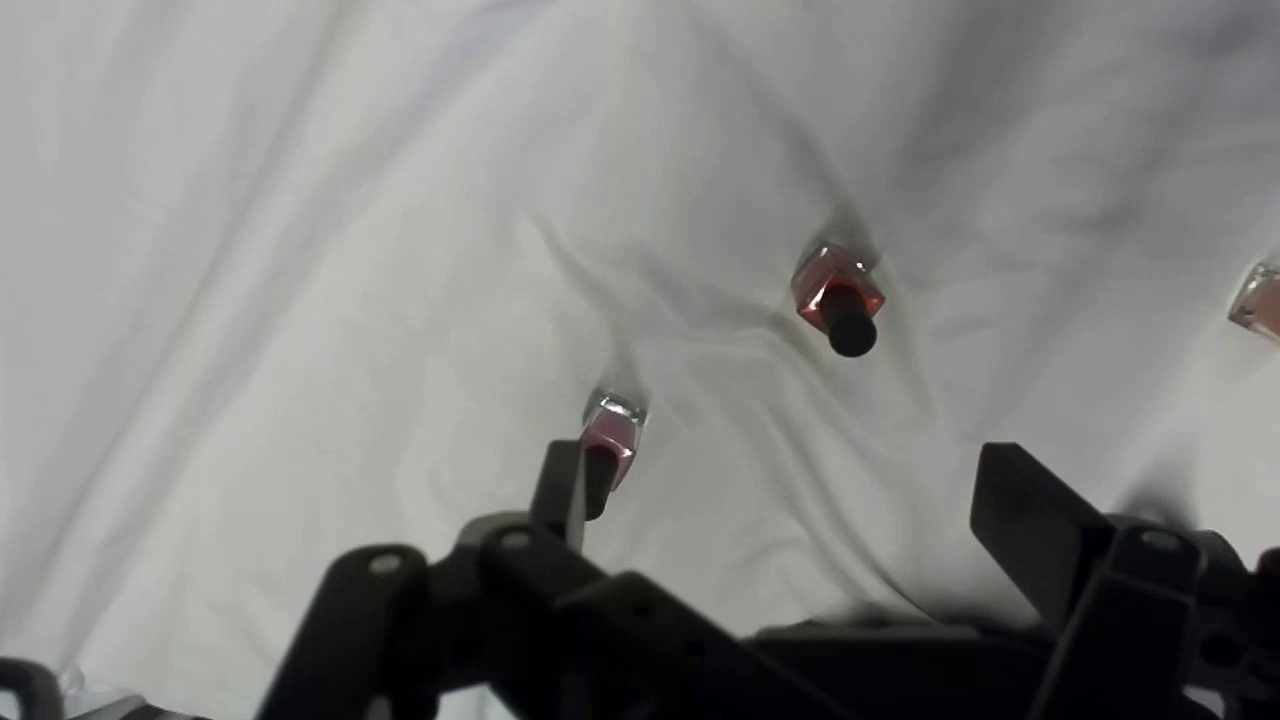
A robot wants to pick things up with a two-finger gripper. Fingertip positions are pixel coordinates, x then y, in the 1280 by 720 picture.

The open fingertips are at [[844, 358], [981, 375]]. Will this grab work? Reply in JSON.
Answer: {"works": false, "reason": "finger_hits_object"}

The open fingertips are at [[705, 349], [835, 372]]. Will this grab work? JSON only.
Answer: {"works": false, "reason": "misses"}

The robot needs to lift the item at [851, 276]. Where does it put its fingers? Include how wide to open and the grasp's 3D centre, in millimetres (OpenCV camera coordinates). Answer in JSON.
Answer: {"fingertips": [[776, 297], [915, 312]], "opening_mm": 55, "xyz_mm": [80, -24, 293]}

